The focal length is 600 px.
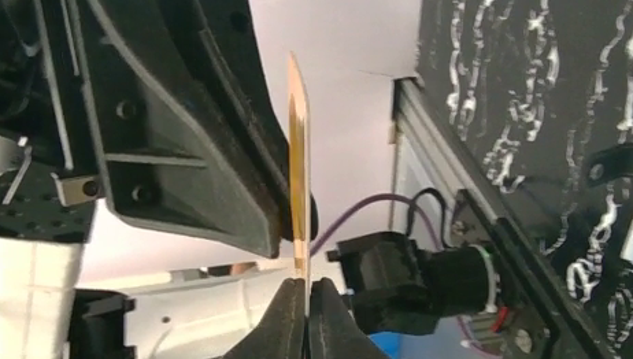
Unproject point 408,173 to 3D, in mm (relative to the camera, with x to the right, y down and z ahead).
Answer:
(122, -7, 791)

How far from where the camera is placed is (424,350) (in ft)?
2.622

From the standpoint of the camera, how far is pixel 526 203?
0.484 m

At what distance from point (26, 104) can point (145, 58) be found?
139 mm

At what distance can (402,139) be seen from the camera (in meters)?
0.813

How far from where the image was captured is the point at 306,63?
2.394 ft

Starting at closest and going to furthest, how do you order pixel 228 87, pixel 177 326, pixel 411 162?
pixel 228 87, pixel 177 326, pixel 411 162

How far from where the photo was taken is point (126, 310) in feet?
1.659

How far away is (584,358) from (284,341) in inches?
15.51

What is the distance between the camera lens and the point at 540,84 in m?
0.444

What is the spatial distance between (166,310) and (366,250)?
18.0 centimetres

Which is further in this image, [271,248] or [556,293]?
[556,293]

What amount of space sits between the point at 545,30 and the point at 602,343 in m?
0.222

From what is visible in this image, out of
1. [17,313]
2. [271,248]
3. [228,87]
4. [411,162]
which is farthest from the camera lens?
[411,162]

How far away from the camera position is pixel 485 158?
0.555 meters

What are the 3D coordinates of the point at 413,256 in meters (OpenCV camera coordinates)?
(0.085, 0.069, 0.523)

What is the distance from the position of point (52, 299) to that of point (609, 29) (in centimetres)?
39.2

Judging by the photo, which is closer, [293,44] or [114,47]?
[114,47]

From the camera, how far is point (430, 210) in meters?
0.720

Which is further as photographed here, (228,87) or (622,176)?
(622,176)

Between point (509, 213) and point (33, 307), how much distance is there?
1.260 feet

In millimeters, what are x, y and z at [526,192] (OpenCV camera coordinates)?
(171, 11, 482)

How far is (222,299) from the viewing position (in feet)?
1.659
